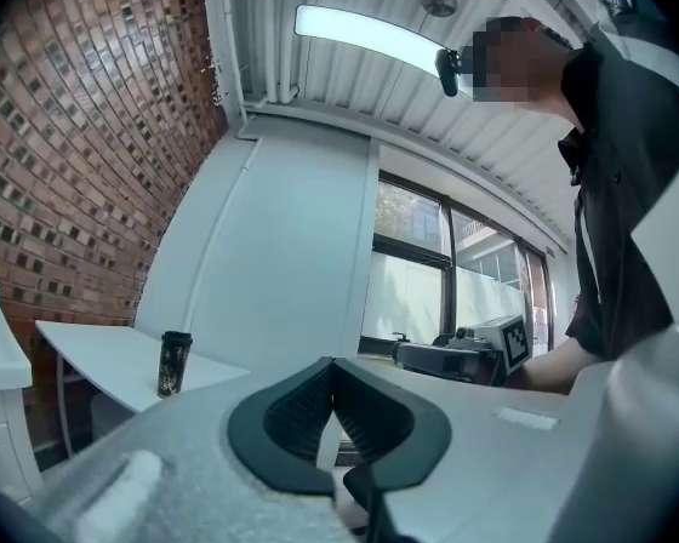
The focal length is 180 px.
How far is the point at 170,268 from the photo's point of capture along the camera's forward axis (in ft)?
2.85

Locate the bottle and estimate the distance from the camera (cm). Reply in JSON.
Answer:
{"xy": [175, 363], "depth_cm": 35.4}

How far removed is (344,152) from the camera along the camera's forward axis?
1413mm

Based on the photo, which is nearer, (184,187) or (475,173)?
(184,187)

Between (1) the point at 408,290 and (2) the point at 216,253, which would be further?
(1) the point at 408,290

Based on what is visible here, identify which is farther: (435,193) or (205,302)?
(435,193)

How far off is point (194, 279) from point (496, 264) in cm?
313.5

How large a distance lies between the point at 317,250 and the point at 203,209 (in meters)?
0.83

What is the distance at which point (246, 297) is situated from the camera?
3.104 ft

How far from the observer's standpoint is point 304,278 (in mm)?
1054

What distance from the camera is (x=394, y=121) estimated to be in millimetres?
1507

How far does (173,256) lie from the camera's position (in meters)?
0.89

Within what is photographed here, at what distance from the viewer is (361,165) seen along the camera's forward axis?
1.41 m

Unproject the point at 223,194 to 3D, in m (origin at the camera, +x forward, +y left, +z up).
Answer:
(1.068, 0.791, 0.533)

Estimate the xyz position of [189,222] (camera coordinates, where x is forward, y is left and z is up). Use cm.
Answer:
(96.7, 97.9, 32.4)

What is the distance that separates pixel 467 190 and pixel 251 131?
7.729 ft

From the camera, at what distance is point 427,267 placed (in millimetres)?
1721

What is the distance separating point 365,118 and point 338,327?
185.1 cm
